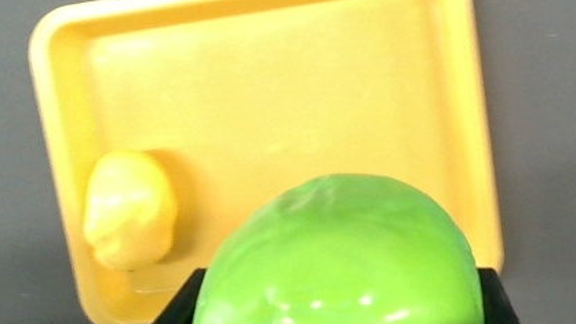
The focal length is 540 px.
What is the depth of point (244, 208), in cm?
42.6
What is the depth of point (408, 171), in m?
0.419
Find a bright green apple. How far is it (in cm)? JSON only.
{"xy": [335, 306], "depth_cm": 11.0}
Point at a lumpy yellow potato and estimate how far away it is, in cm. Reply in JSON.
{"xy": [128, 210], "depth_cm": 36.5}
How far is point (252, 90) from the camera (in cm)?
41.7
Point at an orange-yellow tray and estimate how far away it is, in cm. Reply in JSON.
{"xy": [283, 73], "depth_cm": 41.5}
